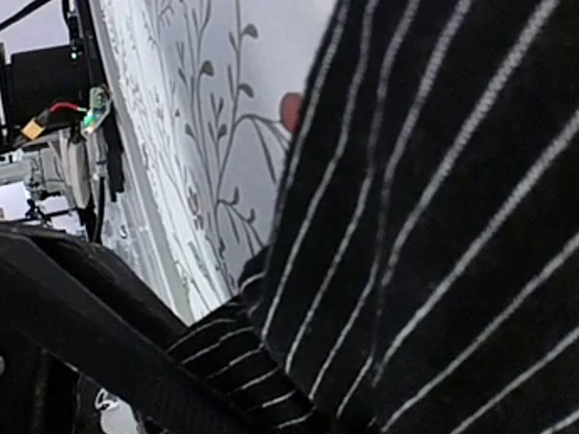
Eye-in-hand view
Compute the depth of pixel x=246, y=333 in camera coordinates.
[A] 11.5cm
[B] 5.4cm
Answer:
[A]
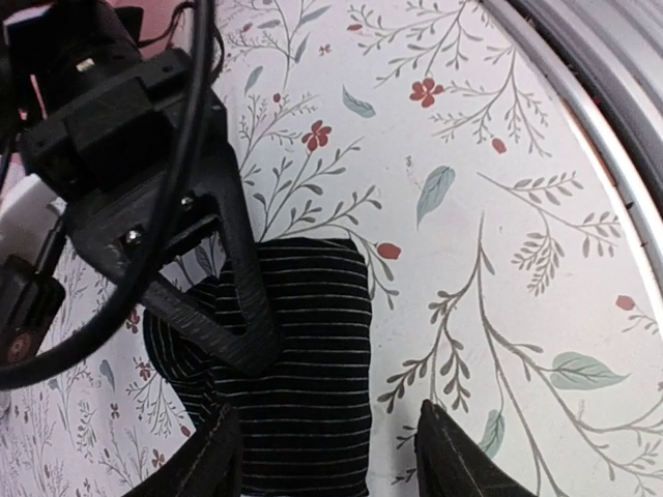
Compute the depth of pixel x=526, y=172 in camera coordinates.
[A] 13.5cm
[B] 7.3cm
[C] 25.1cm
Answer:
[A]
